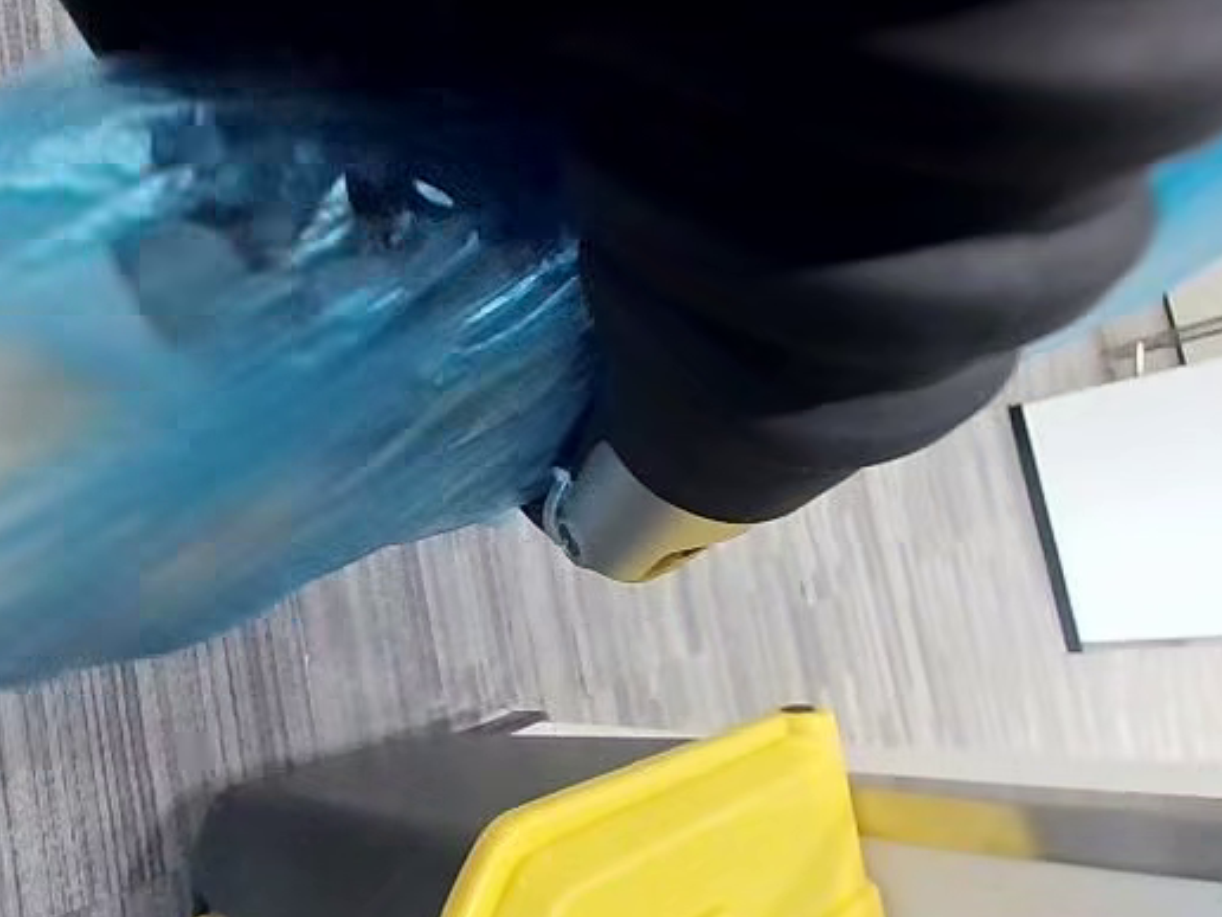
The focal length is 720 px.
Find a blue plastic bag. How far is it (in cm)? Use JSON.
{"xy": [131, 347], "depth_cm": 7.0}
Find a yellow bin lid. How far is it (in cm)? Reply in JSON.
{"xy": [695, 873], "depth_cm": 35.3}
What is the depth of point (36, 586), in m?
0.082
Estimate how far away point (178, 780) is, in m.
0.600
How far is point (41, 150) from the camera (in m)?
0.064
